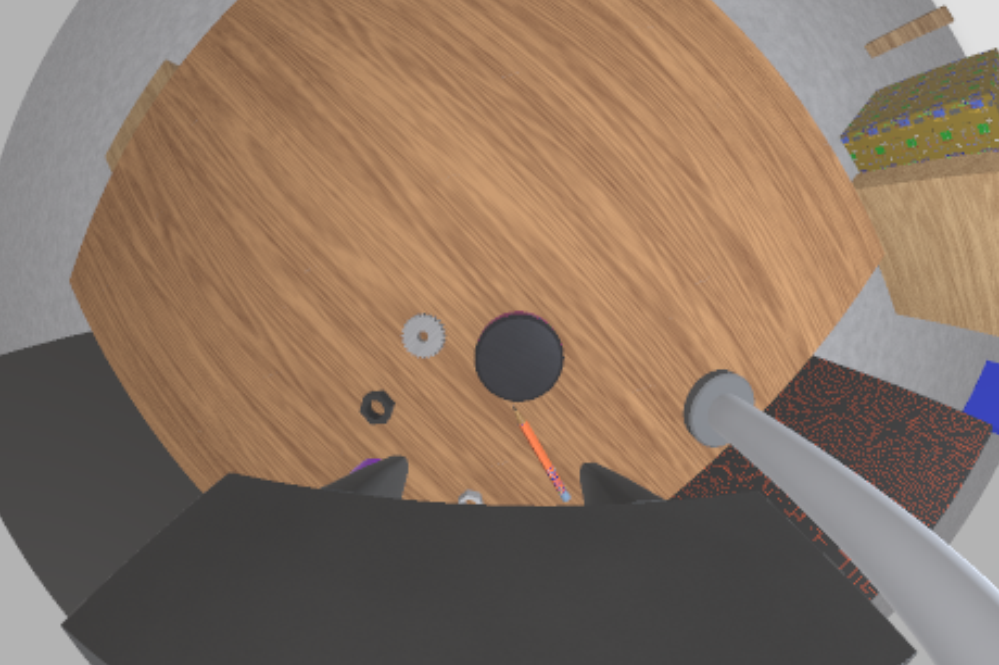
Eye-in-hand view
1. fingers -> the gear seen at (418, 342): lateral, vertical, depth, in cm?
8.0 left, 0.1 up, 25.4 forward
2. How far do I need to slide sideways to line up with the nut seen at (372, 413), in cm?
13.7 left
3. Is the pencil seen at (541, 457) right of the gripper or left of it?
right
